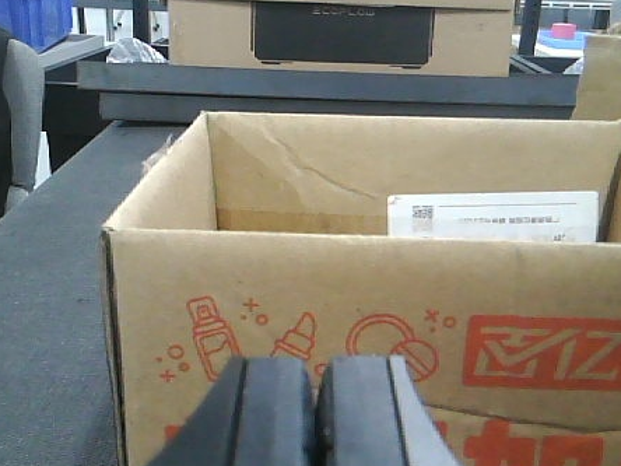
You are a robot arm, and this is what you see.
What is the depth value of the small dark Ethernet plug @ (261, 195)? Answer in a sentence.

I don't see the small dark Ethernet plug anywhere in the frame.

For this image, determine the depth of the point at (245, 382). Tell me briefly.

Approximately 93mm.

What's the distance to the point at (298, 142) from the camera position? Tell me briefly.

Estimated at 349mm.

Where in the image do you see a printed open carton, and how far from the camera (in mm)?

(432, 321), 209mm

